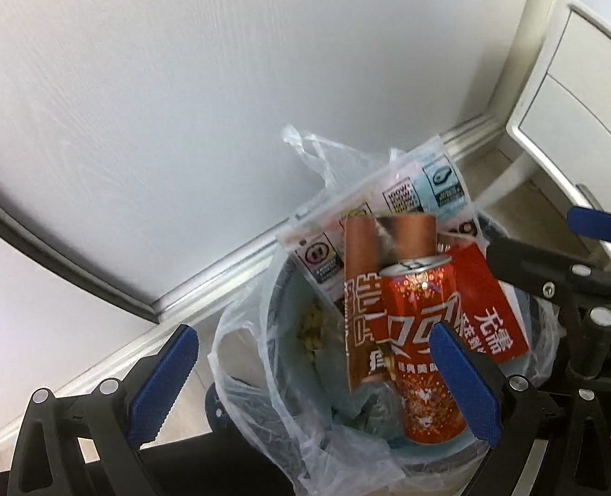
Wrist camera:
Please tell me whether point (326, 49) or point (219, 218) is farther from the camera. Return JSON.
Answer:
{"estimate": "point (219, 218)"}
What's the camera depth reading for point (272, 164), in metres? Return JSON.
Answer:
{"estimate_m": 0.344}
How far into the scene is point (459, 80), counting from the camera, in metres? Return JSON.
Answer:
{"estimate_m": 0.399}
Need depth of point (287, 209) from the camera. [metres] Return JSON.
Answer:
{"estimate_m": 0.447}
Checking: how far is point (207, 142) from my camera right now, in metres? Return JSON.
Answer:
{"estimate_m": 0.260}
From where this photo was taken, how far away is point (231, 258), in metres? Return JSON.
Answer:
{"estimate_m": 0.452}
